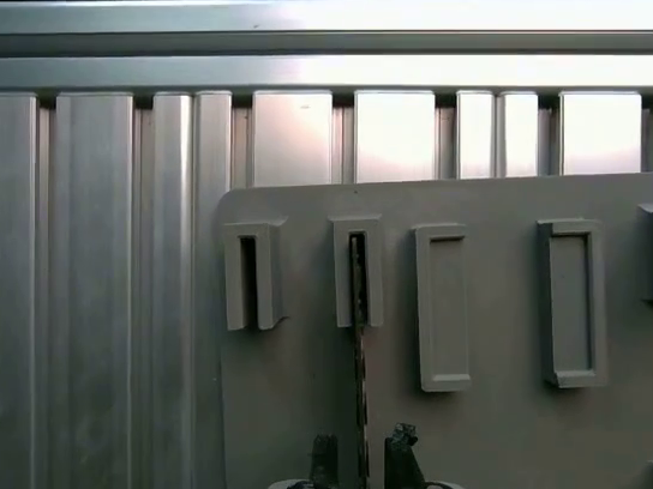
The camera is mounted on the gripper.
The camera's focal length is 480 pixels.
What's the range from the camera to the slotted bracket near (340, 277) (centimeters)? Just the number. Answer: 16.2
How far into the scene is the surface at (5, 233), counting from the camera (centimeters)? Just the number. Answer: 18.7
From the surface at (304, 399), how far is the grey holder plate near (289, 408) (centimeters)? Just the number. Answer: 0.6
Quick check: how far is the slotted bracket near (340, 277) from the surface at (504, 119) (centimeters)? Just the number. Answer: 9.1
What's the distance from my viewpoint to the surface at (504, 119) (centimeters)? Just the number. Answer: 18.4
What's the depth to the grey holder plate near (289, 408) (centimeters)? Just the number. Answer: 18.0
